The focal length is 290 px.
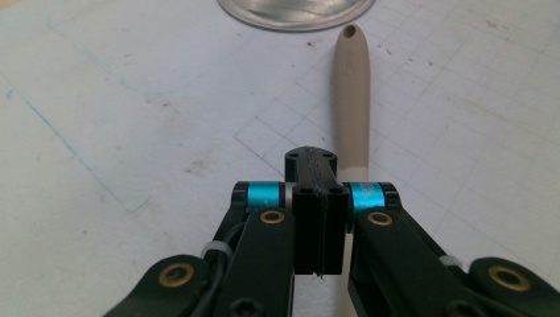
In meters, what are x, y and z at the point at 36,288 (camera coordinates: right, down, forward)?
(-0.115, 0.061, 0.134)

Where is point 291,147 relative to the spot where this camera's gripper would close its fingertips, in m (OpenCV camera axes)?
(-0.003, -0.014, 0.058)

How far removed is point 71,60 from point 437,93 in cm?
26.9

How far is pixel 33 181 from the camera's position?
0.164m

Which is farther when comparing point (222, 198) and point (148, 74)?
point (148, 74)

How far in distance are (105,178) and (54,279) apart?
0.054 m

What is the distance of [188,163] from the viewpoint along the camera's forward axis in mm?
167

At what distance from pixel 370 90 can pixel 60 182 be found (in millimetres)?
195

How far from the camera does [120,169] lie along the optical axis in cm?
16.6

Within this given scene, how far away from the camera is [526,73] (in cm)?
19.7

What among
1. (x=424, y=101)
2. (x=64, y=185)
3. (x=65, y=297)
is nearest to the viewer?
(x=65, y=297)

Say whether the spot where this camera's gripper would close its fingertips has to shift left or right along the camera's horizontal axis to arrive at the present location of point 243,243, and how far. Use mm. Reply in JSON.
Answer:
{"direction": "left", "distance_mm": 17}

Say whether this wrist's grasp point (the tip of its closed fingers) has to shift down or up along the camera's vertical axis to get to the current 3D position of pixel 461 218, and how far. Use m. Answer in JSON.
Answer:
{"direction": "down", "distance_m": 0.023}

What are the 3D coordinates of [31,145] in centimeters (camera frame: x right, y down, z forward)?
(-15.5, -0.8, 17.7)

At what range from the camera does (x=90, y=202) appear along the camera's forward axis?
156mm

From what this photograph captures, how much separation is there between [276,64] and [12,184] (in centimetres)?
17.9

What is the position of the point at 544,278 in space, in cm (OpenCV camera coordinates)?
(12.1, 5.5, 13.0)

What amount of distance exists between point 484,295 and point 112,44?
27.1cm

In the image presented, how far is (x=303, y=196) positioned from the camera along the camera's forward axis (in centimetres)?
7.3

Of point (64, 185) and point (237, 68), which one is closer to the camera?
point (64, 185)

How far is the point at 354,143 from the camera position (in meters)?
0.161

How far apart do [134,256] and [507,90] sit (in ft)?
0.812

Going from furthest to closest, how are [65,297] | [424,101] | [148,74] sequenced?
[148,74]
[424,101]
[65,297]

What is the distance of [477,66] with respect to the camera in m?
0.202

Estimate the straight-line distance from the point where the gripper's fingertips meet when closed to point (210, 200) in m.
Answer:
0.064

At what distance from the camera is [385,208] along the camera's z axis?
0.071 m

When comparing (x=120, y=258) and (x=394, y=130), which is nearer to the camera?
(x=120, y=258)
